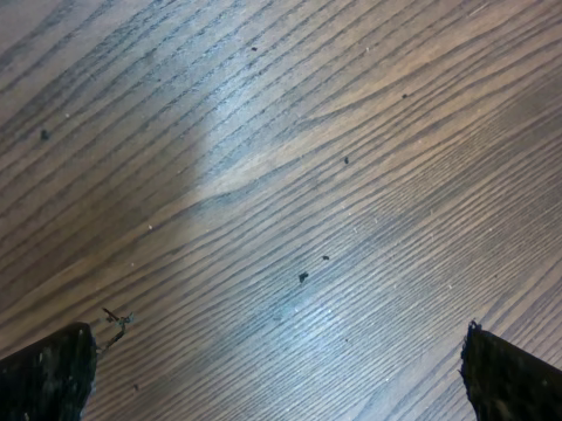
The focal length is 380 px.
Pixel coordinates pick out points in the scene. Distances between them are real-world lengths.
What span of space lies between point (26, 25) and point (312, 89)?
0.122 meters

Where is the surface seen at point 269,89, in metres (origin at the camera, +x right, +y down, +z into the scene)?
(-0.005, -0.057, 0.179)

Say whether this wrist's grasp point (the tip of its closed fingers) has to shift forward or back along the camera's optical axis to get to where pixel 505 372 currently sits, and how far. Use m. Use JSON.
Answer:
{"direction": "back", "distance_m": 0.018}

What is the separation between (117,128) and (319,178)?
9.7 cm

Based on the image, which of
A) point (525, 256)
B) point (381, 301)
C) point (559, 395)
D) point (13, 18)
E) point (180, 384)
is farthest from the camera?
point (525, 256)

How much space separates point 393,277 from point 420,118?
0.295 feet

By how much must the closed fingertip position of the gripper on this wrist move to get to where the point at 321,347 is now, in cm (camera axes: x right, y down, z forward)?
(2.3, 4.4, 12.0)

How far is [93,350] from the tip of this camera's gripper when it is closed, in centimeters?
4.8

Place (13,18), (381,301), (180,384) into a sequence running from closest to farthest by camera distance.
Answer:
(13,18) < (180,384) < (381,301)

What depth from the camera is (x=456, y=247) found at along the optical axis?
0.226 meters

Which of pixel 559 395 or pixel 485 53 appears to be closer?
pixel 559 395

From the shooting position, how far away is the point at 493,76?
0.209 meters

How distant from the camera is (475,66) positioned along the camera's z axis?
20.5 cm

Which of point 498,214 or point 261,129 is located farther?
point 498,214

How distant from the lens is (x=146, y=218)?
176 mm

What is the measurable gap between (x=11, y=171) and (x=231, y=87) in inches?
3.93

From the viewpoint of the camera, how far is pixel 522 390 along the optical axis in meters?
0.071

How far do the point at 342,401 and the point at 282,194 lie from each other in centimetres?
13.3

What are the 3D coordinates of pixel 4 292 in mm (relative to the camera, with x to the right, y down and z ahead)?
(-122, 36, 167)

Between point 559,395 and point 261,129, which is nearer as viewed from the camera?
point 559,395

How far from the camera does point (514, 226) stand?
0.235 m

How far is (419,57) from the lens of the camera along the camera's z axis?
195mm

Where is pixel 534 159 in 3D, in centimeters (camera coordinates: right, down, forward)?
(15.4, -3.1, 22.8)

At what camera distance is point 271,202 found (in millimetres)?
190

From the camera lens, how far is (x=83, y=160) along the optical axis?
0.541 ft

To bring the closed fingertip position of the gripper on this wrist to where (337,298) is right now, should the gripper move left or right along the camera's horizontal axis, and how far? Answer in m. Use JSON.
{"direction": "right", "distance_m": 0.032}

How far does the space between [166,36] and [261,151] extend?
2.54 inches
